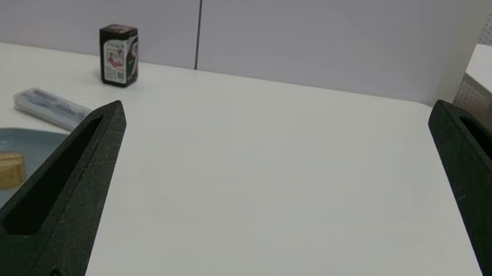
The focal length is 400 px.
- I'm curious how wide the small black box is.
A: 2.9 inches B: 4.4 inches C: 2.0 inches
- C
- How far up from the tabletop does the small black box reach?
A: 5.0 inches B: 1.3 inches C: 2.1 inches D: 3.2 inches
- D
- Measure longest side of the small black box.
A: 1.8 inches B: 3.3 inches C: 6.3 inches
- B
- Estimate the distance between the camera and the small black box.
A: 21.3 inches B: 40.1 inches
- A
